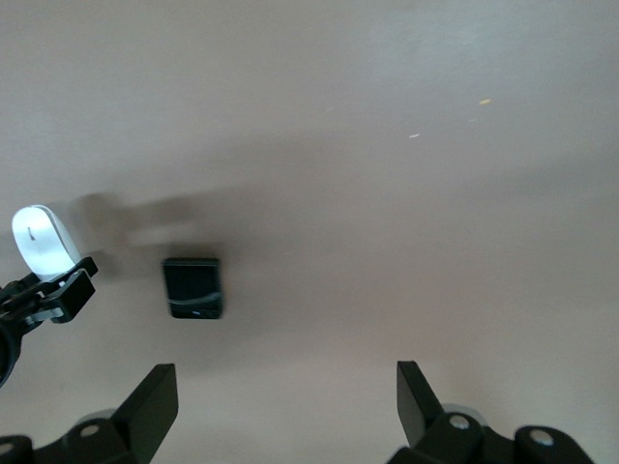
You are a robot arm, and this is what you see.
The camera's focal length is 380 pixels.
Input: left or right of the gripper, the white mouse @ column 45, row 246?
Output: left
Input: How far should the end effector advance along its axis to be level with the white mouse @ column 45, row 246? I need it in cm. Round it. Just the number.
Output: 25
